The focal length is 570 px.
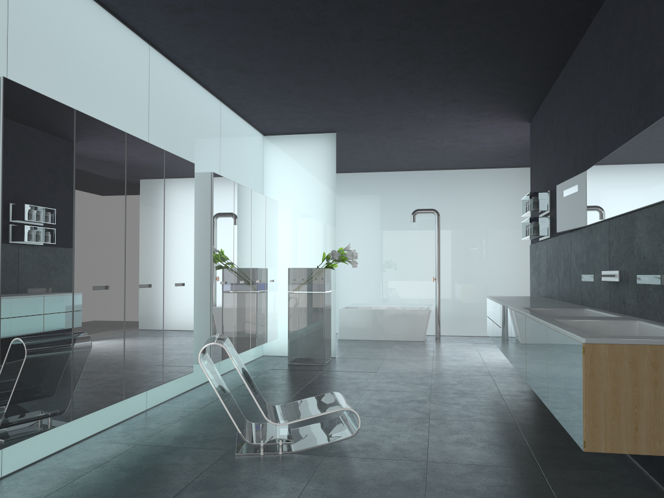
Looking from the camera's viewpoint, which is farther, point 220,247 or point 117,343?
point 220,247

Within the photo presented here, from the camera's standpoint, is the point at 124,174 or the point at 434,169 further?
the point at 434,169

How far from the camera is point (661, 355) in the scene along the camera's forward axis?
9.08 ft

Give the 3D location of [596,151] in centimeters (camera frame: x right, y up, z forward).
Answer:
(244, 101, 530)

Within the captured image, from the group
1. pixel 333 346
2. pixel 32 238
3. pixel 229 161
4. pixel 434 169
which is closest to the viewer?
pixel 32 238

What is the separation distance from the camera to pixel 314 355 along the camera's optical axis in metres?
8.83

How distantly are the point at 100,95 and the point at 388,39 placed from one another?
285 centimetres

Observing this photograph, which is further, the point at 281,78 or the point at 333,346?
the point at 333,346

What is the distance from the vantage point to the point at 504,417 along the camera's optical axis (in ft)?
18.4

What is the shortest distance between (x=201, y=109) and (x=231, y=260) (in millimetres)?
1952

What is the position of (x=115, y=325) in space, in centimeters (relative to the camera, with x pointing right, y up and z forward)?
(-173, -51, 460)

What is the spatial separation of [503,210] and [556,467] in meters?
9.33

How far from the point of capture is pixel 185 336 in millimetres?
5882

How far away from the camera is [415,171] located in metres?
13.2

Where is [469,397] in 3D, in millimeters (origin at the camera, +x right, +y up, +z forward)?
(1551, -1541, 6501)

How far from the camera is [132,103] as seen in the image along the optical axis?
5.63 meters

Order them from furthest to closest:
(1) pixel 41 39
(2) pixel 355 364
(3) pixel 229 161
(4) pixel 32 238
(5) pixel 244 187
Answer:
(2) pixel 355 364 → (3) pixel 229 161 → (5) pixel 244 187 → (1) pixel 41 39 → (4) pixel 32 238

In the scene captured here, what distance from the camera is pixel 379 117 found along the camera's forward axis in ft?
28.7

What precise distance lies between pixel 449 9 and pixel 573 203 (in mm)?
2302

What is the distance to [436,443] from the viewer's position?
4.74 metres

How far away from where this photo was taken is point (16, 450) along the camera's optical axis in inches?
160

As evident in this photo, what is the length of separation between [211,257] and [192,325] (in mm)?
915

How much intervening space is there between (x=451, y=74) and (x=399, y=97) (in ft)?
3.39
